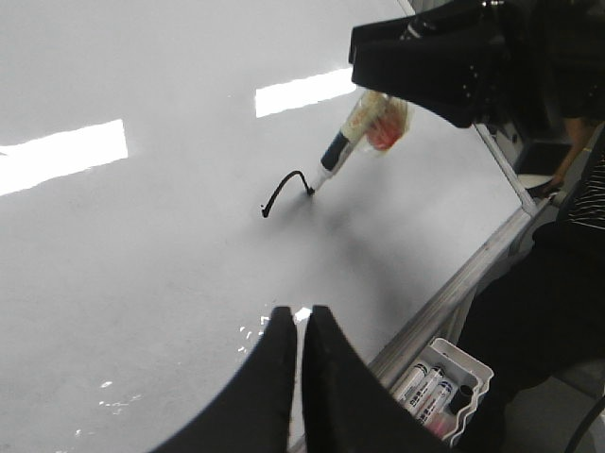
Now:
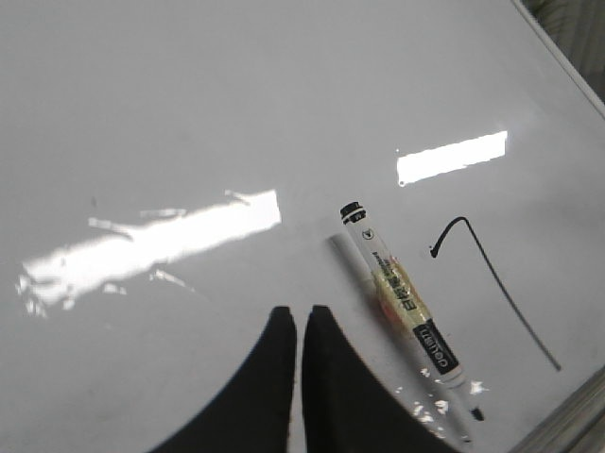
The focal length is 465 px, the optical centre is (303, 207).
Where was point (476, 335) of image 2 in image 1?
[308, 295]
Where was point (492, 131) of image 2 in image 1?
[332, 78]
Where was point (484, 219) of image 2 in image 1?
[321, 172]
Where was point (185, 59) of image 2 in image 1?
out of view
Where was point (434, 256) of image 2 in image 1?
[265, 216]
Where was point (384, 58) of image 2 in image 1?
out of view
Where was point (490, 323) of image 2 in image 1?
[321, 280]
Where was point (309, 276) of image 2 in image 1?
[118, 249]
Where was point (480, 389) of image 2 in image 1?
hidden
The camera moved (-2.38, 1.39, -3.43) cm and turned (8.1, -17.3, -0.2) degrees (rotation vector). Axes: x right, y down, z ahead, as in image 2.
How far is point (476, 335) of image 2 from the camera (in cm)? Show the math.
Match in image 1: (308, 295)
Lens distortion: small
Without the rotation = (308, 295) rotated by (-8.1, 17.3, 0.2) degrees = (456, 373)
Shift in y = 373 − 335 = 38 px
Pixels from centre = 373 − 207 = 166 px
Depth = (focal length × move down − pixels from centre × move ahead) / shift = (465 × 1.39 − 166 × (-3.43)) / 38 = (646.35 − (-569.38)) / 38 = 1215.73 / 38 = 32.0 cm
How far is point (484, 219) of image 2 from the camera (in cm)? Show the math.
Match in image 1: (321, 172)
Lens distortion: small
Without the rotation = (321, 172) rotated by (-8.1, 17.3, 0.2) degrees = (468, 239)
Shift in y = 239 − 219 = 20 px
Pixels from centre = 239 − 207 = 32 px
Depth = (focal length × move down − pixels from centre × move ahead) / shift = (465 × 1.39 − 32 × (-3.43)) / 20 = (646.35 − (-109.76)) / 20 = 756.11 / 20 = 37.8 cm
